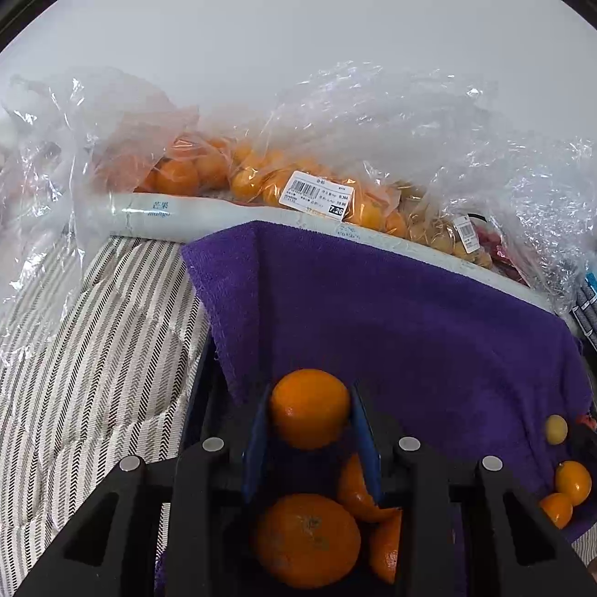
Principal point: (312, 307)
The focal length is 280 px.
Q1. pos of the orange tangerine relative to cam, x right, y down, z forward, in cm
A1. (0.0, 3.3, 10.2)

